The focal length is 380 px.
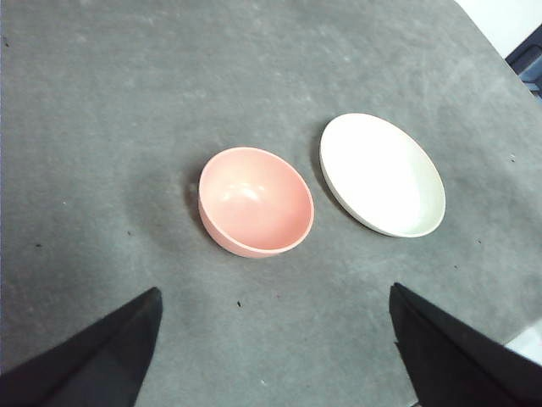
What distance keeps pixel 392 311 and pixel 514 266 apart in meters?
0.564

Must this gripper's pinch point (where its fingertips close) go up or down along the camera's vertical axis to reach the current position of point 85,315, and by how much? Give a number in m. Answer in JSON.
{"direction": "down", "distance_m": 0.061}

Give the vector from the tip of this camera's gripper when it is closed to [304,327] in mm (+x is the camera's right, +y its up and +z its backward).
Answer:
(26, -95, -266)

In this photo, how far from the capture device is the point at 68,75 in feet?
1.390

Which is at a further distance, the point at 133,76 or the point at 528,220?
the point at 528,220

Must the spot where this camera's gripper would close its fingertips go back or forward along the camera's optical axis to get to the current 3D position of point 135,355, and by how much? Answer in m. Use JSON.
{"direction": "back", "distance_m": 0.019}

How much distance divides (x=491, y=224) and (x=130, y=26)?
0.598m

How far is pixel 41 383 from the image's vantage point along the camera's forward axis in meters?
0.072

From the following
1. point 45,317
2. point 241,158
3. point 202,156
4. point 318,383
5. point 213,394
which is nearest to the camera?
point 45,317

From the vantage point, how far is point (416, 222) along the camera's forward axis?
0.520 metres

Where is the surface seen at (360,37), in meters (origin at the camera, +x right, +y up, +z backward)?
(0.158, 0.316, -0.734)

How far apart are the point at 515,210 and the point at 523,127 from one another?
0.281m

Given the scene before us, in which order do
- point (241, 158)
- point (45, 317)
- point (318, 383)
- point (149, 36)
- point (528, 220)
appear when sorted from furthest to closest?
1. point (528, 220)
2. point (149, 36)
3. point (241, 158)
4. point (318, 383)
5. point (45, 317)

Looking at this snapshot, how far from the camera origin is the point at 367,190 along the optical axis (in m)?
0.525

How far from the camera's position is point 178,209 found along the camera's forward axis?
1.306ft

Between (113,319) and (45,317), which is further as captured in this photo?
(45,317)

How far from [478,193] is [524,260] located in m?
0.123

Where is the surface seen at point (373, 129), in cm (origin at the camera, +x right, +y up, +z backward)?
(14.4, 11.3, -58.1)

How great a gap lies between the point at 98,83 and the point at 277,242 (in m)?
0.269

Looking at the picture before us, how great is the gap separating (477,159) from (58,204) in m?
0.653

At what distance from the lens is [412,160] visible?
58.2cm

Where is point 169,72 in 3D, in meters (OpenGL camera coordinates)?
(-0.136, 0.166, -0.487)

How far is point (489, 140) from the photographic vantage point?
0.742 metres

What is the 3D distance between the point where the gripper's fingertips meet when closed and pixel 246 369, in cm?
25.4

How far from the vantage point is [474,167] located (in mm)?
673

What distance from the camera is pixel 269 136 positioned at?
50.6cm

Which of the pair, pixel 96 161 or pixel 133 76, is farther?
pixel 133 76
